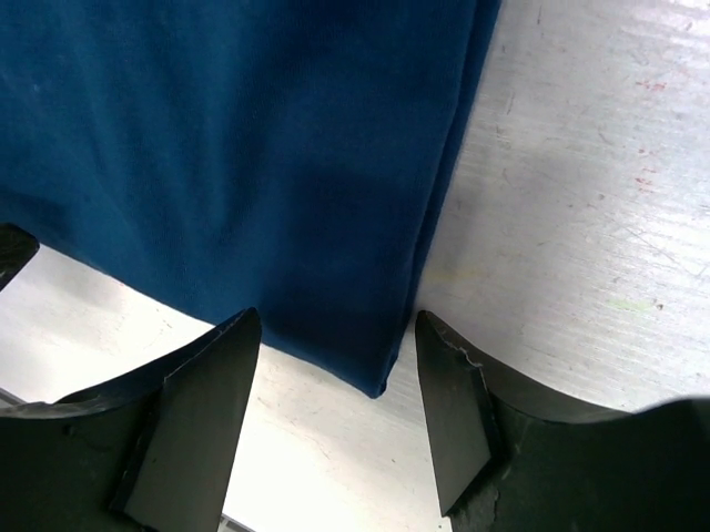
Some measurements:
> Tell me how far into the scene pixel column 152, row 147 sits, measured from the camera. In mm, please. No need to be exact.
Somewhere near 153 mm.
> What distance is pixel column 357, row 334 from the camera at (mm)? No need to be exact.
The depth is 156 mm.
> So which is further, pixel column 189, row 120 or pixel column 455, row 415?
It would be pixel column 189, row 120.
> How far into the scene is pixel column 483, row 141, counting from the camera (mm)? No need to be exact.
It's 114 mm away.
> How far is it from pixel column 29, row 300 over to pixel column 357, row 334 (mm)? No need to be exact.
Close to 215 mm.
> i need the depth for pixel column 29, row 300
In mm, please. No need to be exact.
Maybe 252 mm.
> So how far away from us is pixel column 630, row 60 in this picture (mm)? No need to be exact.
Pixel column 630, row 60 sits about 94 mm away.
